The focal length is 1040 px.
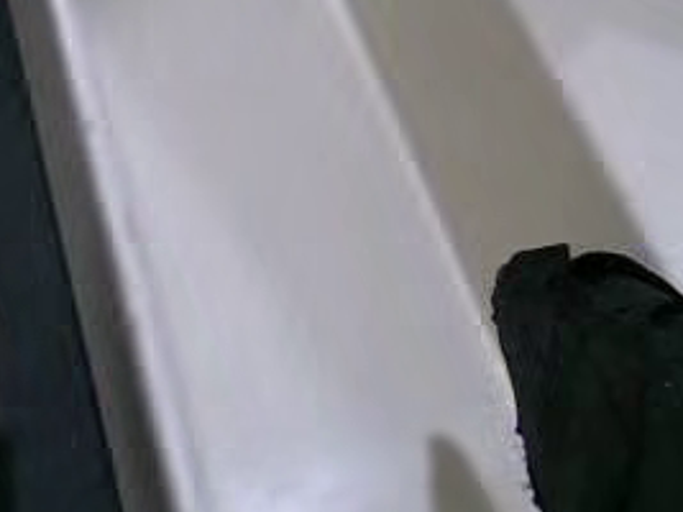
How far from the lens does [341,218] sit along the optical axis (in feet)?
0.488

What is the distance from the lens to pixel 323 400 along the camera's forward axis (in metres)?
0.131

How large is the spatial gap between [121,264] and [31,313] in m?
0.029

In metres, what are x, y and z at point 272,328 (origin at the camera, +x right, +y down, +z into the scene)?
(-0.009, 0.010, 0.135)

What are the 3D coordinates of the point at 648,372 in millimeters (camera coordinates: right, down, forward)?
(22, 8, 81)

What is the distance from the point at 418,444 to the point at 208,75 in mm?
64

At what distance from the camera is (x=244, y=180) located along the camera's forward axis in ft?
0.486

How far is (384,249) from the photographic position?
148 mm

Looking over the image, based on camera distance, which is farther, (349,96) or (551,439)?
(349,96)

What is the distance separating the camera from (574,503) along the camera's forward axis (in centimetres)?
9.2

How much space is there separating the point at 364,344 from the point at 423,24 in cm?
5.0

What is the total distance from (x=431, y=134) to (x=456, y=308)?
0.087ft

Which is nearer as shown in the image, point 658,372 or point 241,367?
point 658,372

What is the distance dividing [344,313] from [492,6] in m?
0.046

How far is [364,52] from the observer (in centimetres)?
16.8

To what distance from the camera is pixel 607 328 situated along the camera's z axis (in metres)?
0.087

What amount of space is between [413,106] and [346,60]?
0.051ft

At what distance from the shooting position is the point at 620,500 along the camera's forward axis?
0.085 metres

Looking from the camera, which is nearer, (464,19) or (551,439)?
(551,439)

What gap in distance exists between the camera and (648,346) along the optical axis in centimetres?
8.3

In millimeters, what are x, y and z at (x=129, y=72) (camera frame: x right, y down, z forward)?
(-32, -28, 153)
